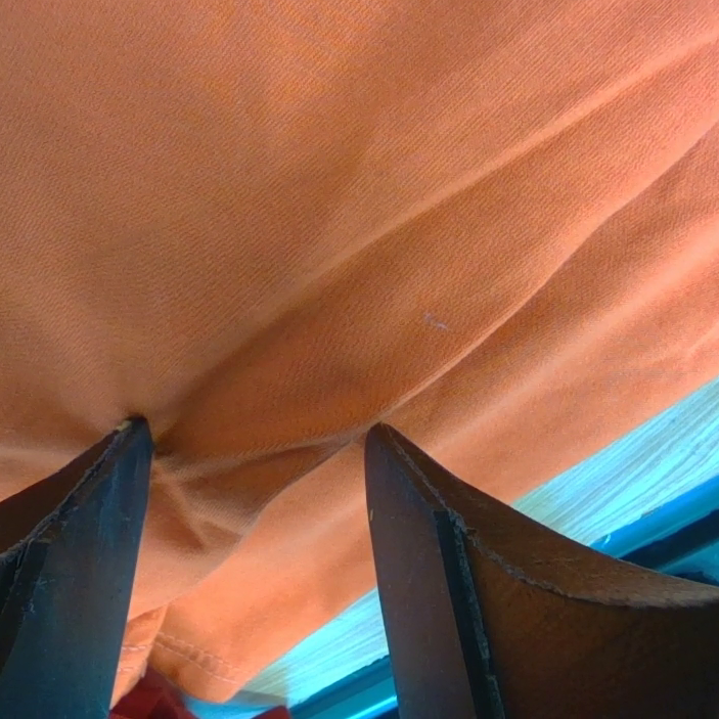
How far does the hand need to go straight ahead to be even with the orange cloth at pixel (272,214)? It's 12mm.
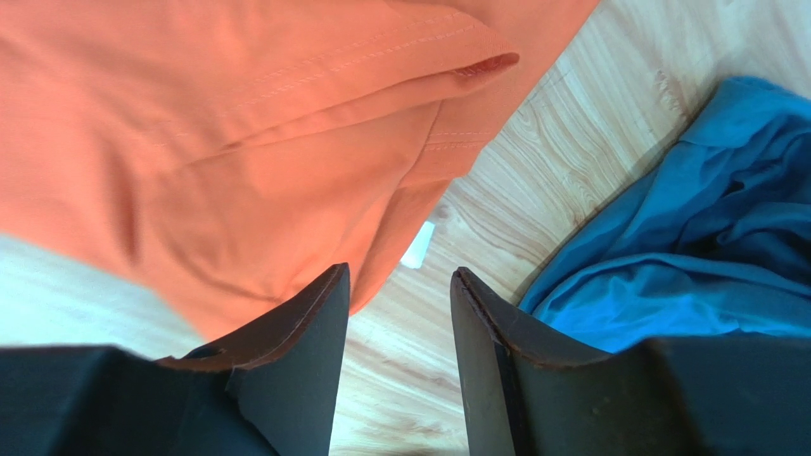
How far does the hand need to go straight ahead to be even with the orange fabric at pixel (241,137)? It's 68mm.
